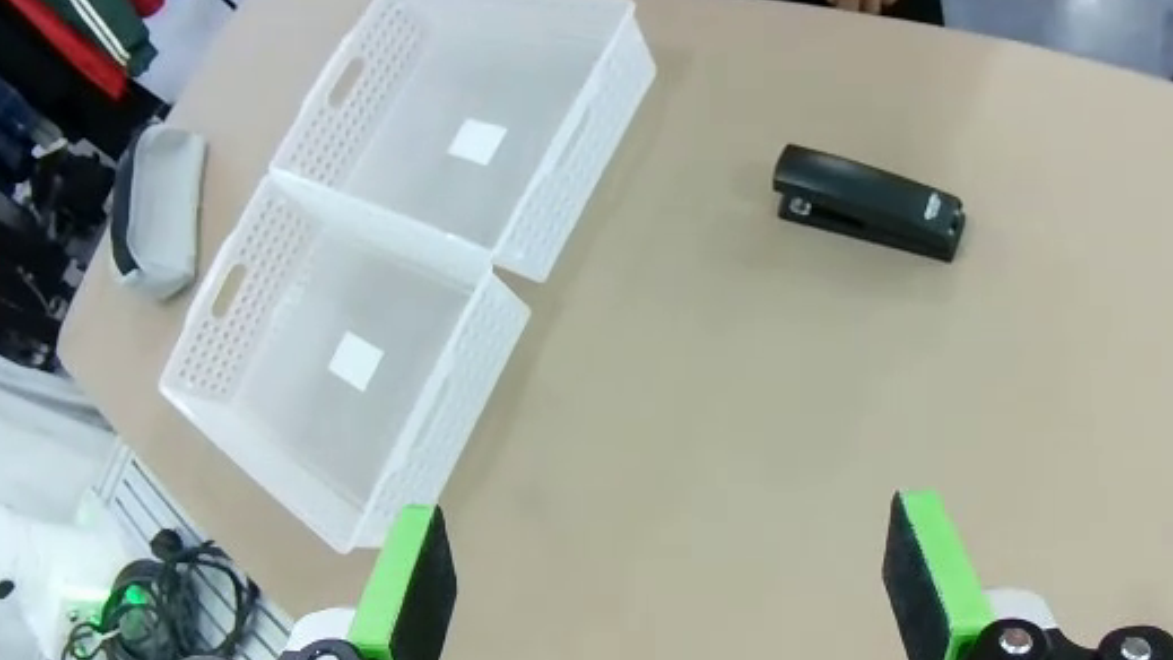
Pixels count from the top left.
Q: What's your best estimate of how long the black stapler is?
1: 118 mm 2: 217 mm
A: 1: 118 mm
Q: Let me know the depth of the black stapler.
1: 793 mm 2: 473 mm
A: 2: 473 mm
